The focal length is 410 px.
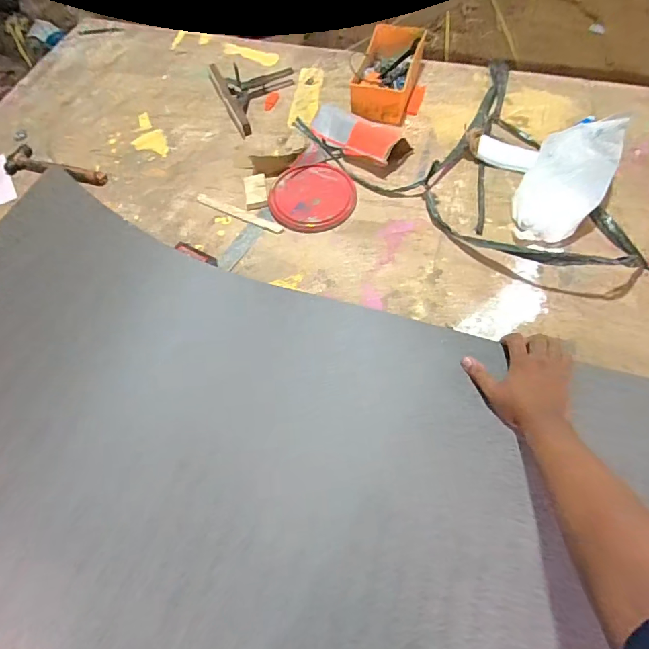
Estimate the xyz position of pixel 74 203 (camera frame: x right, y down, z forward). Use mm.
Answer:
(-390, -188, 640)

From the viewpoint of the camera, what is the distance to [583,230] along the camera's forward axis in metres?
0.79

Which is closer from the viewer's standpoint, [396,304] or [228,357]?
[228,357]

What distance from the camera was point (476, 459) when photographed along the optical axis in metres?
0.59

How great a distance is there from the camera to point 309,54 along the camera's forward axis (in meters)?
1.14

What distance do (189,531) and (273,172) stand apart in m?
0.69

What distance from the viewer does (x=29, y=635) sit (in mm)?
491

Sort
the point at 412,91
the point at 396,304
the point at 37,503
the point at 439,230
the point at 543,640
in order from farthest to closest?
the point at 412,91, the point at 439,230, the point at 396,304, the point at 37,503, the point at 543,640

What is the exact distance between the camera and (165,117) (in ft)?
3.37

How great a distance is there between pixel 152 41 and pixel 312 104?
22.56 inches

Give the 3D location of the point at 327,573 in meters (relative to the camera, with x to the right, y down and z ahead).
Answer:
(0.004, 0.326, 0.537)

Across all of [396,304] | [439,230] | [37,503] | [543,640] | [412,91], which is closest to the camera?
[543,640]

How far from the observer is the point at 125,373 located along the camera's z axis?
0.64m

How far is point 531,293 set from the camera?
728 mm

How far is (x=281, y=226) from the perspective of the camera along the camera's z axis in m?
0.83

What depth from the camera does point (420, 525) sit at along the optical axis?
1.816 ft

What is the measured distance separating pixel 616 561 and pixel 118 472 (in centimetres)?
60.3

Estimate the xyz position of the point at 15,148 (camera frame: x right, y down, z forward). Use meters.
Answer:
(-0.737, -0.419, 0.978)

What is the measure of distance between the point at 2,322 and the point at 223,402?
32.3 cm

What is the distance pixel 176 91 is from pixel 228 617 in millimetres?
1165

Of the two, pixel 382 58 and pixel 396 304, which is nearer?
pixel 396 304

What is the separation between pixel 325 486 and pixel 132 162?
32.94 inches
